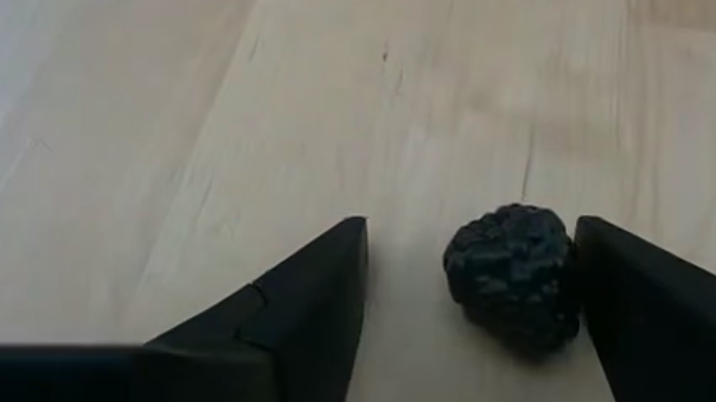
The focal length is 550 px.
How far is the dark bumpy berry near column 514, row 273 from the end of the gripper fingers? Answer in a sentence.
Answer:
Distance from the claw tips to the dark bumpy berry near column 514, row 273 is estimated at 2.2 centimetres.
